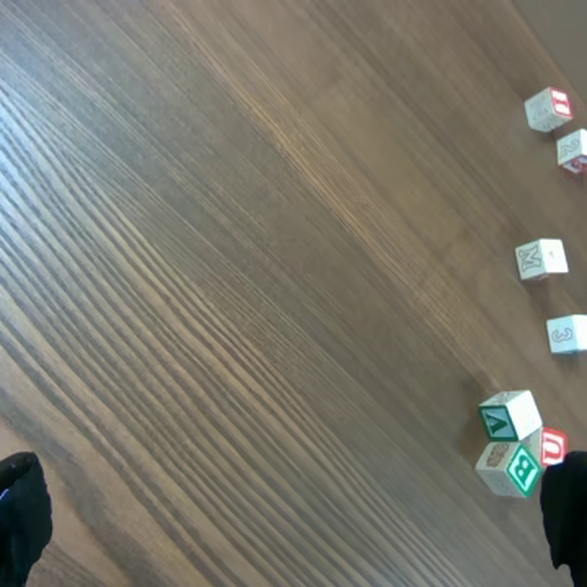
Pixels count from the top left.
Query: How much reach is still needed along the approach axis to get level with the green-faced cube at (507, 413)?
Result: about 9.6 in
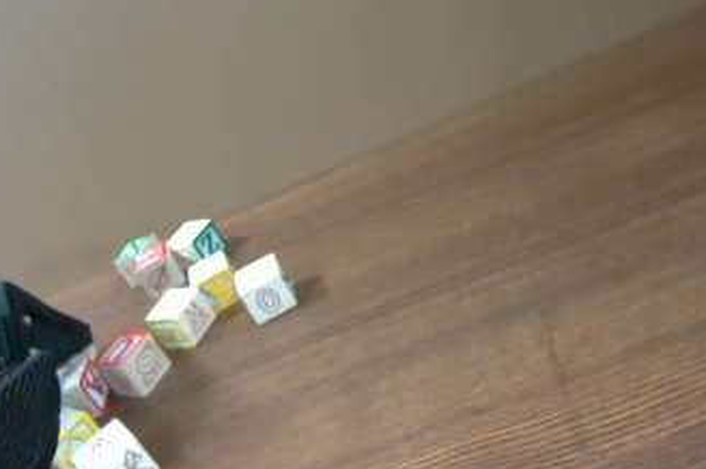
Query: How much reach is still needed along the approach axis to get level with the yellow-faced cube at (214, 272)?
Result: about 13.4 in
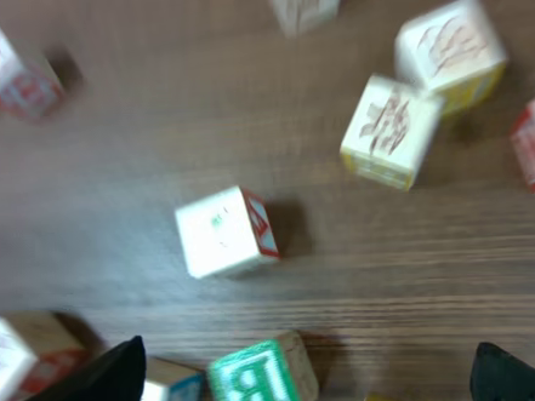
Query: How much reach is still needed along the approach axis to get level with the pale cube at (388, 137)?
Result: about 3.0 in
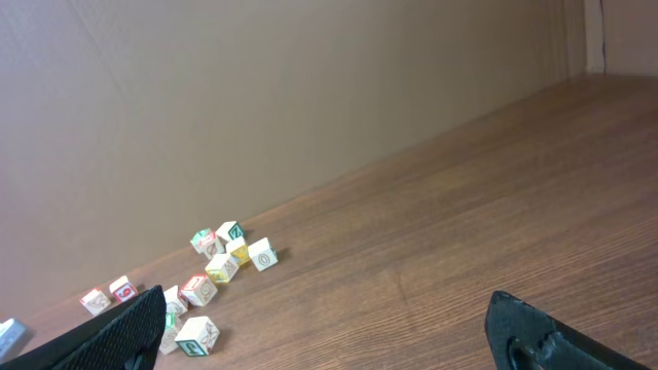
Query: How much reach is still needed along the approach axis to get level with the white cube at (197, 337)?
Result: about 7.2 in
